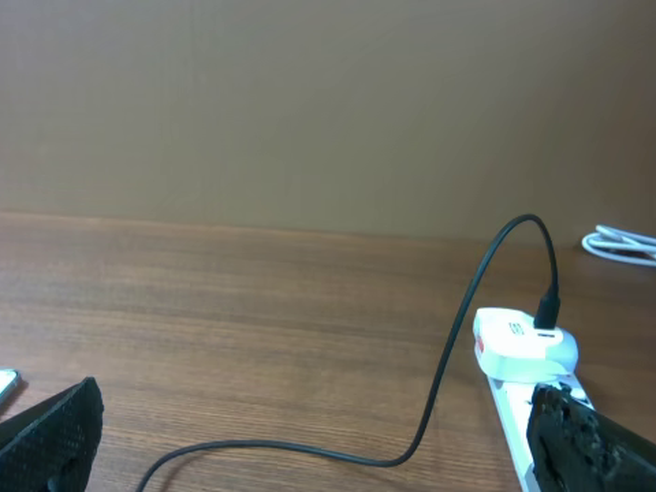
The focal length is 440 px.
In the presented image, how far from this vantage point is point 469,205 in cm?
61.8

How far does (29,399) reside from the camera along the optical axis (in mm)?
333

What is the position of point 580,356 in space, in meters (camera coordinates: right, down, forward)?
(0.233, 0.102, 0.414)

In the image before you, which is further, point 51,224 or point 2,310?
point 51,224

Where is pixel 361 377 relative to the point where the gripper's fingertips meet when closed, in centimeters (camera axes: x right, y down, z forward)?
(3.1, 7.6, 28.0)

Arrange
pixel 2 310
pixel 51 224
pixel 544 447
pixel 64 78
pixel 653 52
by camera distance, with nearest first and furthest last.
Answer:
pixel 544 447 < pixel 2 310 < pixel 653 52 < pixel 64 78 < pixel 51 224

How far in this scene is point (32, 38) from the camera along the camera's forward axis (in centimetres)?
55.7

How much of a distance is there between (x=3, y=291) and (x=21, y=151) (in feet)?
0.859

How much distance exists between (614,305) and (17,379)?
23.14 inches

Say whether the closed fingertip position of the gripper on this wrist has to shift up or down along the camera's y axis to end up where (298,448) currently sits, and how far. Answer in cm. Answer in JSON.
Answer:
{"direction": "down", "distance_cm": 10.6}

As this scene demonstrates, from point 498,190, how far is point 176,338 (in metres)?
0.449

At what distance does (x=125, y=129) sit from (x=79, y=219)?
16.2 centimetres

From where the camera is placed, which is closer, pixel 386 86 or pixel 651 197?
pixel 386 86

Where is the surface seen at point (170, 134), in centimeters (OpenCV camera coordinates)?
(-21.7, -15.3, 60.2)

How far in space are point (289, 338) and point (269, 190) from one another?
0.270 meters

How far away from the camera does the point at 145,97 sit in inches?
22.88

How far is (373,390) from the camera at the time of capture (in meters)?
0.362

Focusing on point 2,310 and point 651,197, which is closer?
point 2,310

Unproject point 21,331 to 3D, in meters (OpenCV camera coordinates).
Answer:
(-0.289, 0.081, 0.407)

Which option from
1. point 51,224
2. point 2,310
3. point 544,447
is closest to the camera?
point 544,447

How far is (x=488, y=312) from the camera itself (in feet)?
1.305

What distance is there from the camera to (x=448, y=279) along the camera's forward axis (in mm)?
536

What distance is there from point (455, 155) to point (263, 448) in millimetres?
440

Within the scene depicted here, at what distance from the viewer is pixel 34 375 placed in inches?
14.09

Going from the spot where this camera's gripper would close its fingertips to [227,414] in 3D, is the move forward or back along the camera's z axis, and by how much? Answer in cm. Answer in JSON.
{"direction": "forward", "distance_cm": 23.5}

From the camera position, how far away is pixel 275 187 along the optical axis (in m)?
0.626

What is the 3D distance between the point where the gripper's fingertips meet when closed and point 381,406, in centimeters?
26.9
